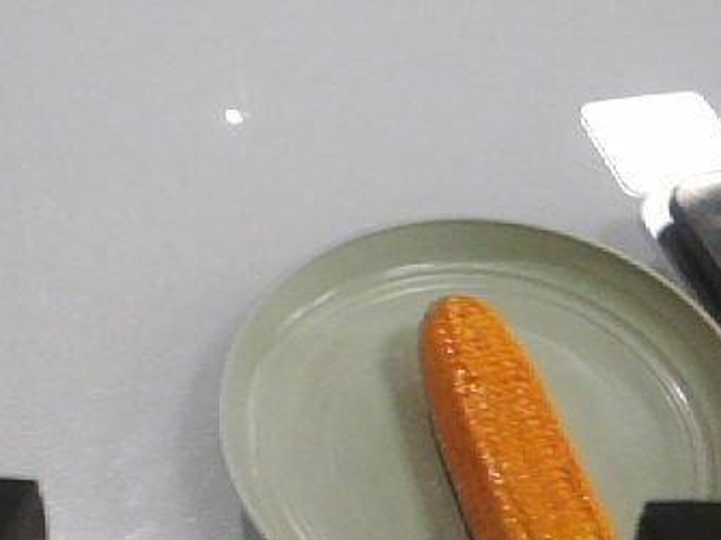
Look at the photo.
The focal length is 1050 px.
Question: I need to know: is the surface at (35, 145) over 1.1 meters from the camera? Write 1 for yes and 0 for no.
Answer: 0

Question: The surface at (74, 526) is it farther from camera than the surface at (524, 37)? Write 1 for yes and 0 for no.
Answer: 0

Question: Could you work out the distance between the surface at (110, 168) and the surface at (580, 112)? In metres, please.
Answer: about 0.243 meters

